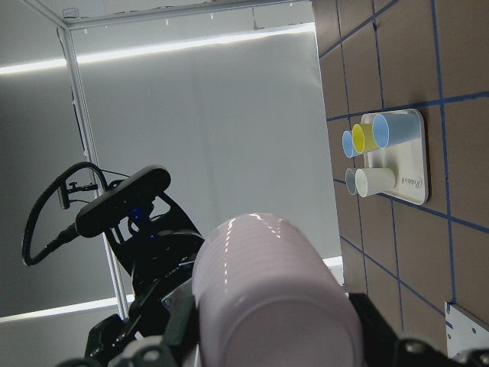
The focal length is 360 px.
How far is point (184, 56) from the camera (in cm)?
207.7
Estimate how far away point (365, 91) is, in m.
1.021
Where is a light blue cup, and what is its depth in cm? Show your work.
Pixel: (394, 129)
Edge pixels: (373, 130), (419, 130)
Size in the image = 419 - 373 = 46 px
True size: about 9.6 cm
Distance from the camera = focal length * true size / size in the image = 360 * 9.6 / 46 = 75.1 cm
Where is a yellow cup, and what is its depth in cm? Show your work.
Pixel: (362, 133)
Edge pixels: (360, 123), (367, 151)
Size in the image = sqrt((367 - 360)^2 + (151 - 123)^2) = 29 px
True size: about 7.4 cm
Distance from the camera = focal length * true size / size in the image = 360 * 7.4 / 29 = 91.9 cm
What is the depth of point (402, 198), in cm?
90.5
